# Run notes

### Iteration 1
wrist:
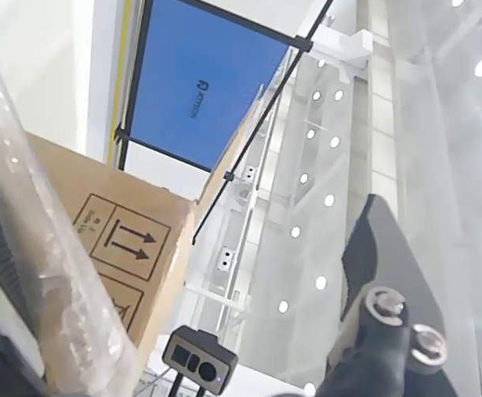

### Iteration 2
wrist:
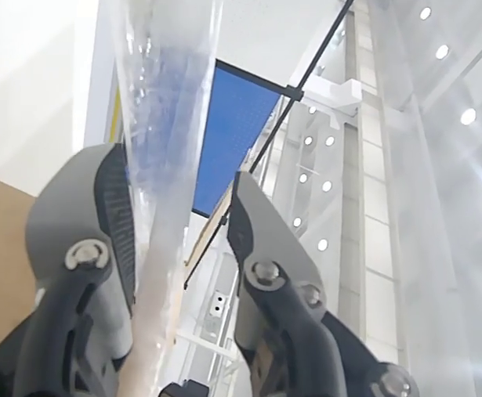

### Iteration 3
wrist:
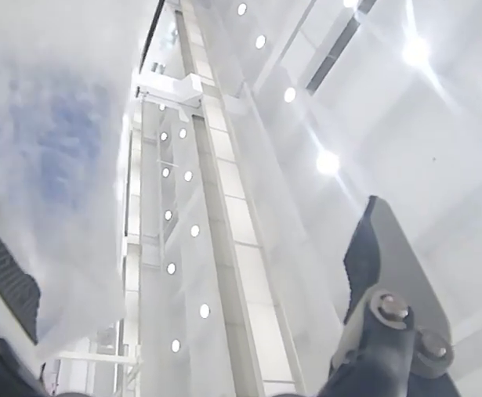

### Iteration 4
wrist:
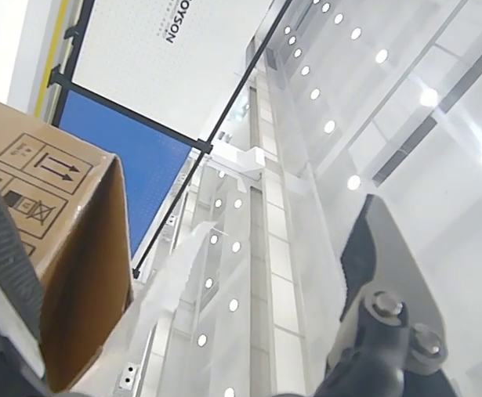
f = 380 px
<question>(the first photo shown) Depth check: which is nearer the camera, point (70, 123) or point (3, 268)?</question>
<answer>point (3, 268)</answer>
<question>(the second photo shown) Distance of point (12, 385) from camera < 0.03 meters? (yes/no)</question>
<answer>no</answer>
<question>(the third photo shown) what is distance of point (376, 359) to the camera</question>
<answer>around 0.079 meters</answer>
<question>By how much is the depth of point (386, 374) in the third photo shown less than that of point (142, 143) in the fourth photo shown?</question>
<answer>2.485 meters</answer>
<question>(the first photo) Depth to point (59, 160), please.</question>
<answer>around 0.195 meters</answer>
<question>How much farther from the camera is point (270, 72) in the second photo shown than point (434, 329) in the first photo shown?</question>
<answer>2.287 meters</answer>
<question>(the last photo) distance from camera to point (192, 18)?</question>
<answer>around 2.085 meters</answer>
